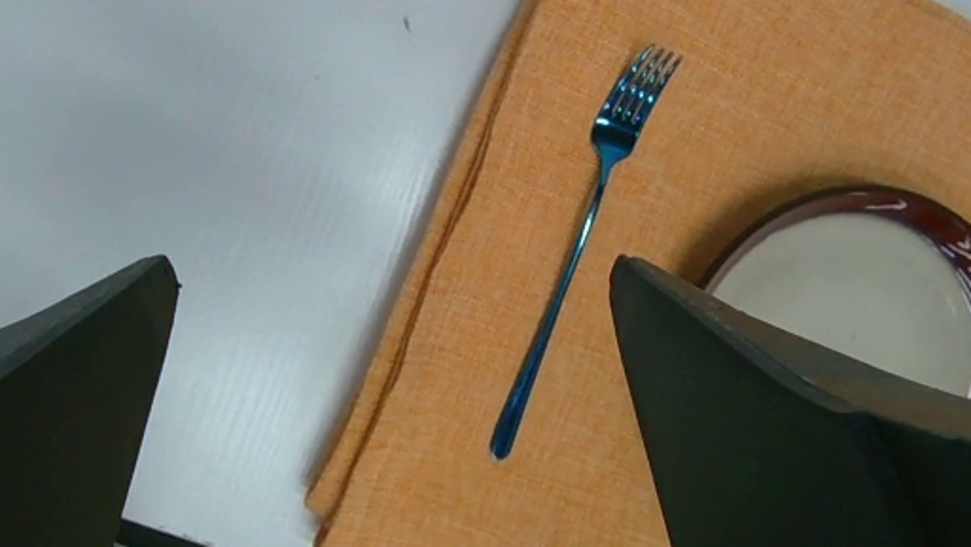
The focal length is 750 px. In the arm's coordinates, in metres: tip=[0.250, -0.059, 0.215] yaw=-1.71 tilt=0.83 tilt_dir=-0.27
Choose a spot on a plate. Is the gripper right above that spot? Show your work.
Plate: pixel (871, 271)
Spot straight below the gripper: (335, 194)
Error right in the picture ≈ 0.276 m
Error up in the picture ≈ -0.042 m
Picture right, in the arm's axes = (cos(yaw), sin(yaw)) = (cos(-1.71), sin(-1.71)) = (-0.139, -0.990)
Picture up, in the arm's axes = (-sin(yaw), cos(yaw)) = (0.990, -0.139)
Move = error right × picture right + error up × picture up = 0.276 × (-0.139, -0.990) + (-0.042) × (0.990, -0.139) = (-0.080, -0.267) m
Goal = tip + move = (0.250, -0.059) + (-0.080, -0.267) = (0.170, -0.326) m
Length of the move = √((-0.080)² + (-0.267)²) = 0.279 m
Lined up (within 0.02 m)? 0.279 ≥ 0.02, so no
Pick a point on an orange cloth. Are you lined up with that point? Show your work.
Orange cloth: pixel (824, 76)
Spot straight below the gripper: (335, 194)
Error right in the picture ≈ 0.244 m
Error up in the picture ≈ 0.057 m
Picture right, in the arm's axes = (cos(yaw), sin(yaw)) = (cos(-1.71), sin(-1.71)) = (-0.139, -0.990)
Picture up, in the arm's axes = (-sin(yaw), cos(yaw)) = (0.990, -0.139)
Move = error right × picture right + error up × picture up = 0.244 × (-0.139, -0.990) + 0.057 × (0.990, -0.139) = (0.023, -0.249) m
Goal = tip + move = (0.250, -0.059) + (0.023, -0.249) = (0.273, -0.308) m
Length of the move = √(0.023² + (-0.249)²) = 0.250 m
Lined up (within 0.02 m)? 0.250 ≥ 0.02, so no
